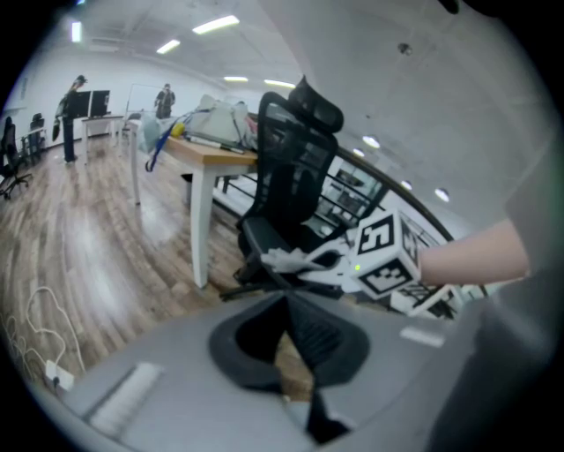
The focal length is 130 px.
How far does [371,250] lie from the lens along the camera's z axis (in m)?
0.131

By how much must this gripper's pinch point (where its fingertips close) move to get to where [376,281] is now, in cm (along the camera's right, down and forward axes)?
(9.7, 0.8, 1.5)

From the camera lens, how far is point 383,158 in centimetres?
372.6

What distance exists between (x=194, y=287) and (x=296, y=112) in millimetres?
1049

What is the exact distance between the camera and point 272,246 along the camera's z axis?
0.301 m

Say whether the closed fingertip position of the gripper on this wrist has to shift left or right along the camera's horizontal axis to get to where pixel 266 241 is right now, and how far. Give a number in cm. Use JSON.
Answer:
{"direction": "left", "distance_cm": 4.7}

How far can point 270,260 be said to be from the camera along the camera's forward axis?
0.240 m

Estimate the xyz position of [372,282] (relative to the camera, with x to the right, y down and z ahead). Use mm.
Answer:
(102, 65, 128)

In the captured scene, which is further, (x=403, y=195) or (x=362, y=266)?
(x=403, y=195)

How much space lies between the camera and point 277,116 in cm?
40.8

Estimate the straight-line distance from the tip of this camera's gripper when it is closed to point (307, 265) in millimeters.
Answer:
128

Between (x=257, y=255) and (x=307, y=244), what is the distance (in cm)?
47.6

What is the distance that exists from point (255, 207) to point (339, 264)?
404 mm

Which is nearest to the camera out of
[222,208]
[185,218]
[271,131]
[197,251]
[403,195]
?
[271,131]

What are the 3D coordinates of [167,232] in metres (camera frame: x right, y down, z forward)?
(-0.919, 0.048, 0.859)

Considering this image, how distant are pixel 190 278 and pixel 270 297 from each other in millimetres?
871

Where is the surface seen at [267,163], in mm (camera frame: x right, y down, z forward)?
(-60, -238, 470)

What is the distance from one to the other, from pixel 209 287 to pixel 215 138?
798mm

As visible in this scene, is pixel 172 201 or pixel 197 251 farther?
pixel 172 201

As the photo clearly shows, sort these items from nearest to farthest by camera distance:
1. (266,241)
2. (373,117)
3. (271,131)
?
(266,241), (271,131), (373,117)

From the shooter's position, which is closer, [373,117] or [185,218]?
[185,218]

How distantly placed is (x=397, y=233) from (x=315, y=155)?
24.49 inches

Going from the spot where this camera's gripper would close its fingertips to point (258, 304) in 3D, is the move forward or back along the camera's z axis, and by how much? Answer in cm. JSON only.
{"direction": "back", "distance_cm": 2.4}

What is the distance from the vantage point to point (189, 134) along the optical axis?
13.45 inches

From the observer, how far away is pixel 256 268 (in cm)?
39.3

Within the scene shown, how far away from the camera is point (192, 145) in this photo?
0.313m

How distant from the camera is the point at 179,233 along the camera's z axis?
0.910m
